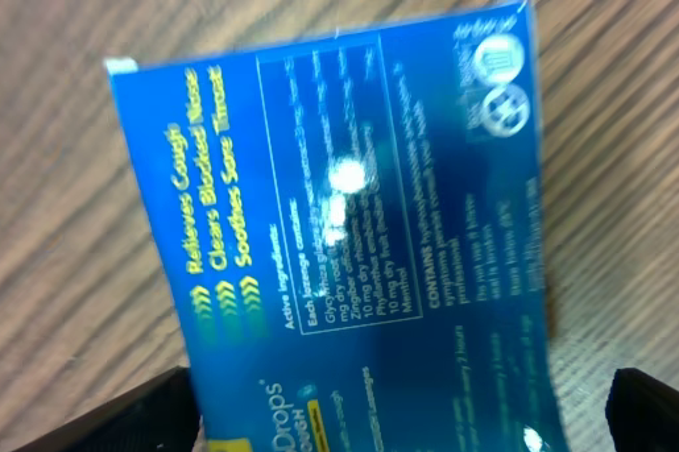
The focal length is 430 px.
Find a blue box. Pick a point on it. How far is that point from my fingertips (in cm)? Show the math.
Where the fingertips would meet: at (397, 392), depth ≈ 9.5 cm
Blue box: at (336, 152), depth ≈ 8.1 cm
Forward = object depth − fingertip depth = 8.1 − 9.5 = -1.4 cm
Right of the fingertips ≈ -1.1 cm
Down from the fingertips ≈ -5.1 cm
Total distance = √(forward² + right² + down²) = √((-1.4)² + (-1.1)² + (-5.1)²) = 5.4 cm
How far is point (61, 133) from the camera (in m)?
0.111
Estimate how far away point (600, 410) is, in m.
0.121
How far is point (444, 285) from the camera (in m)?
0.082
